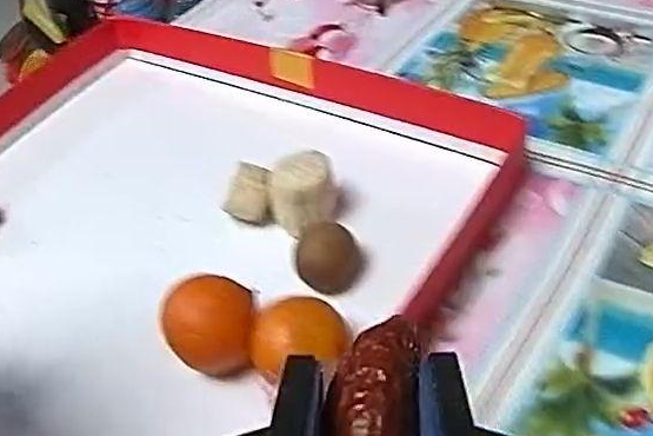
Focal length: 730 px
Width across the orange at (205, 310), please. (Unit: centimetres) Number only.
3.0
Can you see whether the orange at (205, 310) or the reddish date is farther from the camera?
orange
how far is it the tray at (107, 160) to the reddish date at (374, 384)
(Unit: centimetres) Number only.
26.5
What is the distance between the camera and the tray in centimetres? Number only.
33.8
